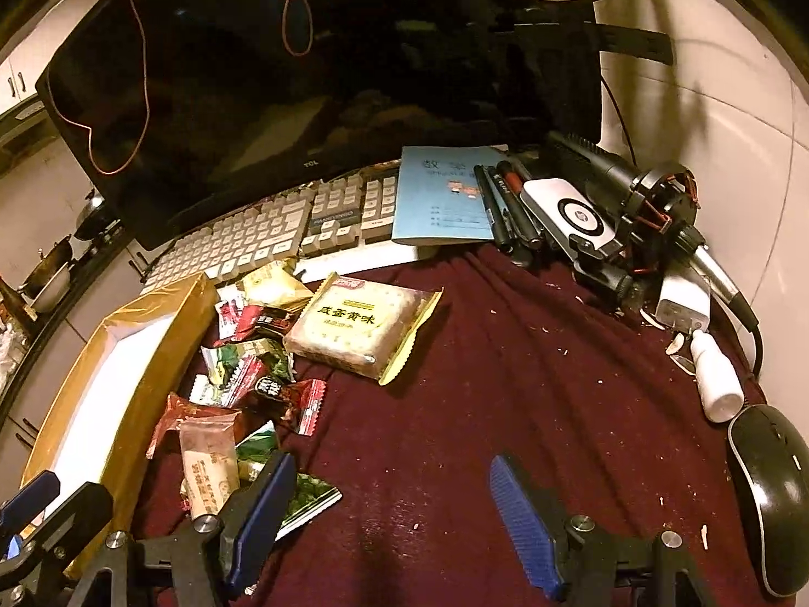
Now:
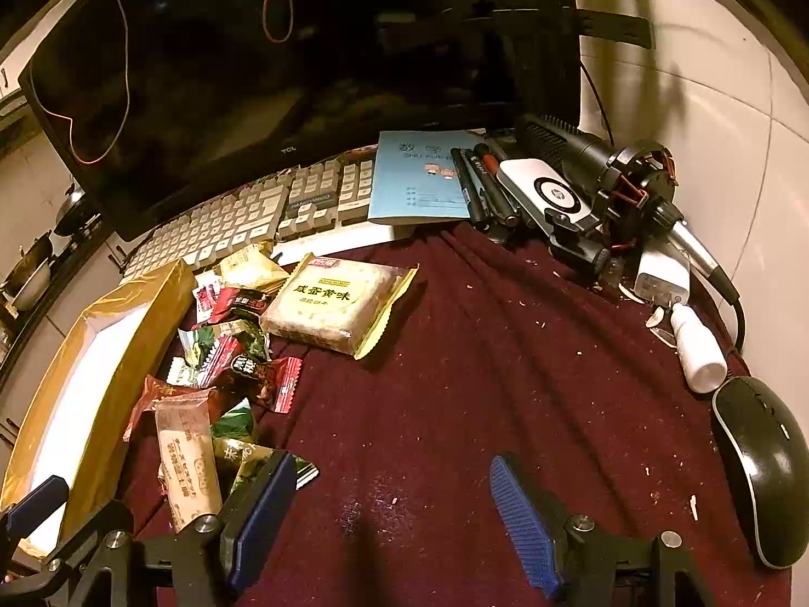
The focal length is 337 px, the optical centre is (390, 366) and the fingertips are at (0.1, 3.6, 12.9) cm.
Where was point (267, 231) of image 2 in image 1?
[290, 247]
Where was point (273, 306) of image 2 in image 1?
[297, 326]
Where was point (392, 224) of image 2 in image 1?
[416, 244]
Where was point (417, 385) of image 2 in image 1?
[440, 411]
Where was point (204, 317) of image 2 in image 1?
[227, 333]
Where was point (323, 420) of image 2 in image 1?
[347, 443]
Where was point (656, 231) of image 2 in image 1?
[679, 255]
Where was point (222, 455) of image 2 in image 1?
[246, 478]
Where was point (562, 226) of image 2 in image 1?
[586, 253]
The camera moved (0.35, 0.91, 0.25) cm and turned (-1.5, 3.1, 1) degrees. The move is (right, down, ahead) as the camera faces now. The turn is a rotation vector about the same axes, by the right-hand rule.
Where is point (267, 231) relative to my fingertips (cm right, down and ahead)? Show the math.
Same point in image 1: (290, 247)
Lens distortion: too large to triangulate
Depth by eye ≈ 29.6 cm
Right of the camera ≈ -12.0 cm
Down from the camera ≈ -13.2 cm
From the fingertips = (right, down, depth) - fingertips = (-12.0, -13.2, 29.6) - (0.1, 3.6, 12.9) = (-12.1, -16.8, 16.7) cm
If I closed now, would that point be between the fingertips? no
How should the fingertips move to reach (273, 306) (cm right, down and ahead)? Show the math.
Same point in image 1: (297, 326)
Lens distortion: too large to triangulate
Depth by eye ≈ 21.9 cm
Right of the camera ≈ -8.0 cm
Down from the camera ≈ -4.1 cm
From the fingertips = (right, down, depth) - fingertips = (-8.0, -4.1, 21.9) - (0.1, 3.6, 12.9) = (-8.1, -7.7, 9.0) cm
If I closed now, would that point be between the fingertips? no
